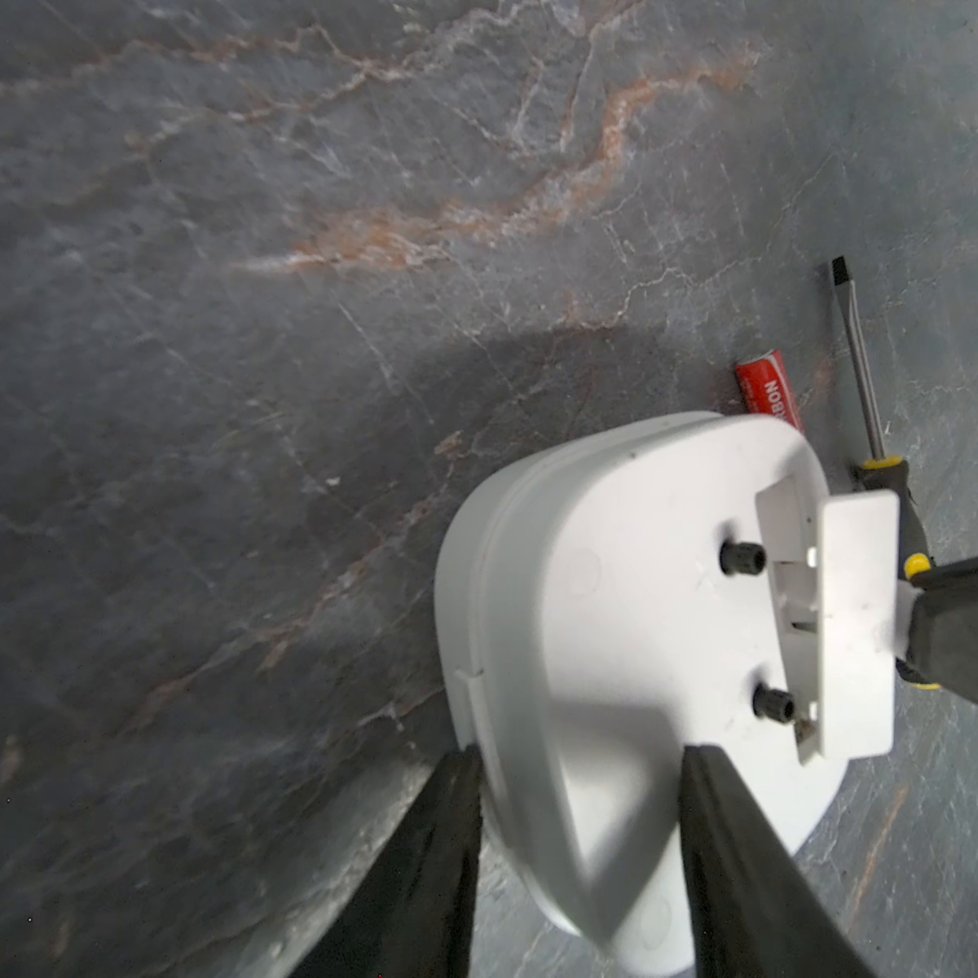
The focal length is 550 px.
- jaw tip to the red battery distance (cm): 12.2
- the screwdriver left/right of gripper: right
